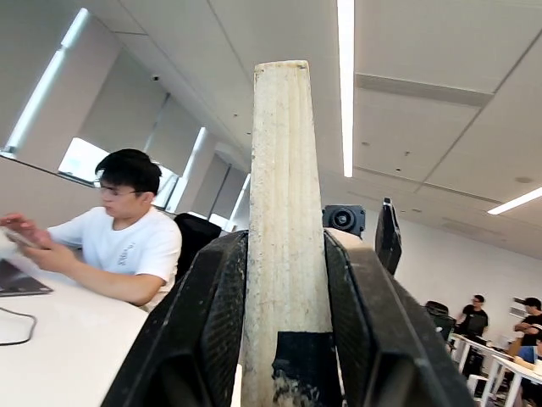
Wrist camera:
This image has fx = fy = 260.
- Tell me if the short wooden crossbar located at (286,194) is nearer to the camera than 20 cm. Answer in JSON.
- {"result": true}
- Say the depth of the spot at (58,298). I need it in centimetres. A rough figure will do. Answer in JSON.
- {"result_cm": 71}
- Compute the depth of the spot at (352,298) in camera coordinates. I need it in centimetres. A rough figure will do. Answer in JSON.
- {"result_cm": 6}
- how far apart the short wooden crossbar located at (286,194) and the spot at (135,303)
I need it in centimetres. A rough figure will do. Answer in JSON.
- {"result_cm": 95}
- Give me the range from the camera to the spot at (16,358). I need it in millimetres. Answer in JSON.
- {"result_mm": 449}
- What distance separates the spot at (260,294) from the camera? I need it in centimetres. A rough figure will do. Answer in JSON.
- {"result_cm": 8}
